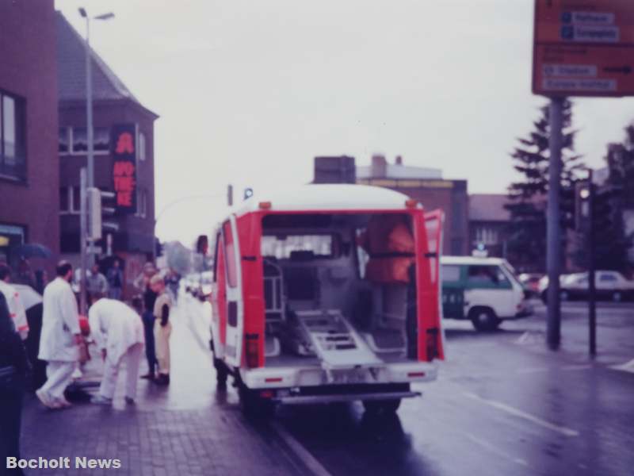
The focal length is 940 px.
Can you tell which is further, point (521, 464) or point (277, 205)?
point (277, 205)

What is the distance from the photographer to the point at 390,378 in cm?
1000

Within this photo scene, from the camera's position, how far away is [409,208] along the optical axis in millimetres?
10133

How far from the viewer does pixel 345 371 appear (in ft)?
32.6

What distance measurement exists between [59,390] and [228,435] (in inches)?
112

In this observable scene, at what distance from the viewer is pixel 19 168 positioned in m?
22.7

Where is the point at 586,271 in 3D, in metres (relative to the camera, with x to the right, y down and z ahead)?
(15.78, 1.98, 55.38)

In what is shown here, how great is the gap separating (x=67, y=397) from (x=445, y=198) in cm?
6558

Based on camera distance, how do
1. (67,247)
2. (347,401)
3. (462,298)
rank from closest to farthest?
(347,401) < (462,298) < (67,247)

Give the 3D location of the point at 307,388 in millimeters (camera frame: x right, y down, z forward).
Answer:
(-98, 1619, 10180)

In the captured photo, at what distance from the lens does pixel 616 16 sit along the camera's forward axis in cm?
1565

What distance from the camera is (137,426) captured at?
1028 centimetres

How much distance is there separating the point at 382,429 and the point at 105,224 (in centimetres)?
873

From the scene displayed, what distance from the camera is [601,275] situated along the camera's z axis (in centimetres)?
4788

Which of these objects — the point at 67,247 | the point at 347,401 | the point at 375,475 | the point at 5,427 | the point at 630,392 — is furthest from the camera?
the point at 67,247

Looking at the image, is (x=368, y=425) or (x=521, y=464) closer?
(x=521, y=464)

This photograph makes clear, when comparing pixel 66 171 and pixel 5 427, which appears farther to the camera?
pixel 66 171

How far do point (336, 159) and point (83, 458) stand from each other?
34.3ft

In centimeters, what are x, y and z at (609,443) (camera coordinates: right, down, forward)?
(285, 200, 920)

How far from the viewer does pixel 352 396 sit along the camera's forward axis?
995cm

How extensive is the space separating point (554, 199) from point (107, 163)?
26874 millimetres

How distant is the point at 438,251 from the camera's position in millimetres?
10211

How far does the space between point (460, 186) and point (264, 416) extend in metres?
67.1
